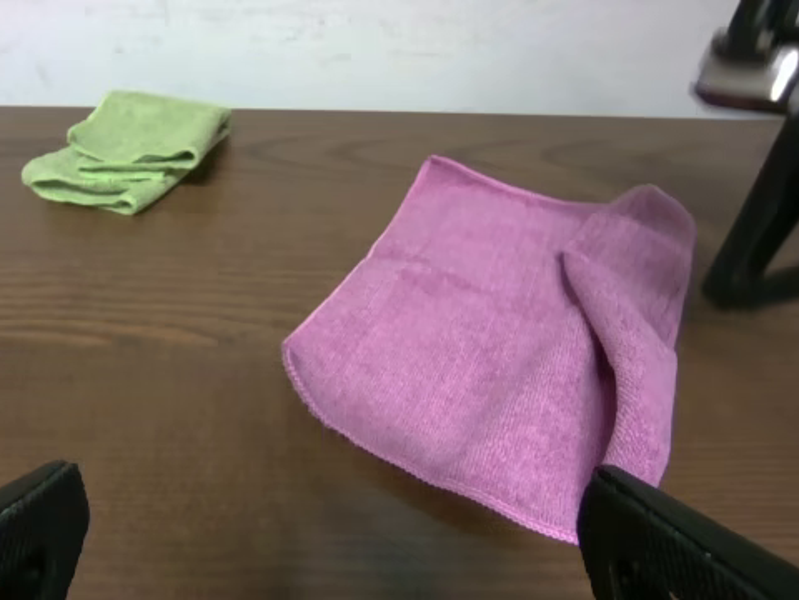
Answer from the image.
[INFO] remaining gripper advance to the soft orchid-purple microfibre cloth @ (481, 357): 20.6cm
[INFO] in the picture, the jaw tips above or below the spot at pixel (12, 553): Above
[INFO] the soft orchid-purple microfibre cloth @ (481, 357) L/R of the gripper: Right
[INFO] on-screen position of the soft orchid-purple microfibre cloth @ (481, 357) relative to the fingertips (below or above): Above
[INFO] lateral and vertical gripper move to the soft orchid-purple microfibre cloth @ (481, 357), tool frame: 9.2cm right, 10.1cm down
